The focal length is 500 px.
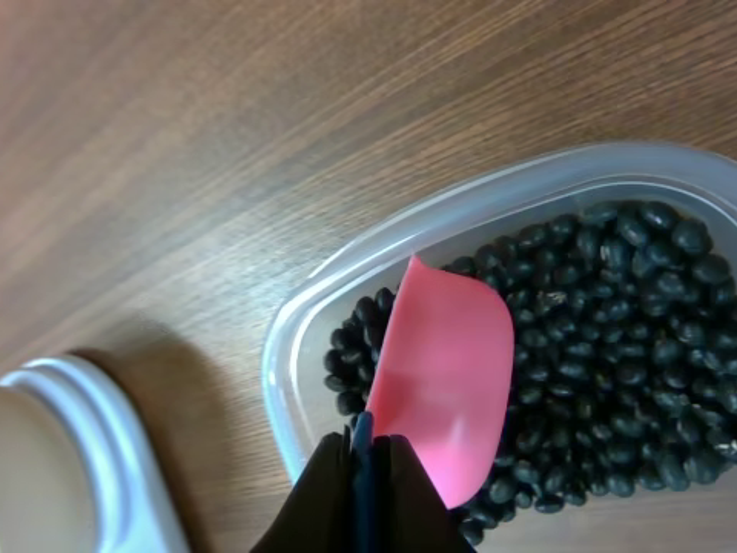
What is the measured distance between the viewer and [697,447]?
0.147 m

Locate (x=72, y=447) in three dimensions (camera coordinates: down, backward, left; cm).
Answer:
(10.1, -29.2, 17.5)

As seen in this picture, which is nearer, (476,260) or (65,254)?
(476,260)

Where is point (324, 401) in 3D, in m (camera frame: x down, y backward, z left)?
(0.046, -0.185, 0.016)

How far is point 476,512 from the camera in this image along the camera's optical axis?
0.566 feet

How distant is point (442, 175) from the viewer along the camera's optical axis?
211 mm

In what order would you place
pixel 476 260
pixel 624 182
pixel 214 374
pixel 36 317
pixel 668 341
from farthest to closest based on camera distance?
pixel 36 317 > pixel 214 374 > pixel 476 260 > pixel 668 341 > pixel 624 182

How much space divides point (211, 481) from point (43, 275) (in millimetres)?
198

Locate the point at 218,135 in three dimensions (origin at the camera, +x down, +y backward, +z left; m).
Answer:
(-0.075, -0.266, 0.080)

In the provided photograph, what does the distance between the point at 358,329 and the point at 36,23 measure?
322mm

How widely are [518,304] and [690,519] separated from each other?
106 millimetres

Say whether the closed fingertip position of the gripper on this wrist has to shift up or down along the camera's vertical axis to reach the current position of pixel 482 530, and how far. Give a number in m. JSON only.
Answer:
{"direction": "down", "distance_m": 0.054}

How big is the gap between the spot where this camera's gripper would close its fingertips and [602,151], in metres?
0.089

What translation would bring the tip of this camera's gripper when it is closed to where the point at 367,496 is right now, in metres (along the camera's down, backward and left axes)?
(-0.001, 0.019, 0.000)

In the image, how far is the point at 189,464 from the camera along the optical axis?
0.311m

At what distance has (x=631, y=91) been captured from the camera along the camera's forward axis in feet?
0.571

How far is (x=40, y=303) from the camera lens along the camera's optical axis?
1.206 ft

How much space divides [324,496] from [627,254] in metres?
0.122

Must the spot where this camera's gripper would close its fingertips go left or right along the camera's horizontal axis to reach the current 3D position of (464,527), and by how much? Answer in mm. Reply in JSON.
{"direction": "right", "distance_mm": 34}

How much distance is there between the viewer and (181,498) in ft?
1.048

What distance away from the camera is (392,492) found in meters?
0.068

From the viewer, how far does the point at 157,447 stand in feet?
1.063

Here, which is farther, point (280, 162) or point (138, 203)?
point (138, 203)

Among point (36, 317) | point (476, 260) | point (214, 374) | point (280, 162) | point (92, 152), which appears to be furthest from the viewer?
point (36, 317)

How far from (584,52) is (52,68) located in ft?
1.067

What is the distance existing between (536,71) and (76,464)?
31.6 centimetres

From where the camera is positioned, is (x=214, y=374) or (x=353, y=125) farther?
(x=214, y=374)
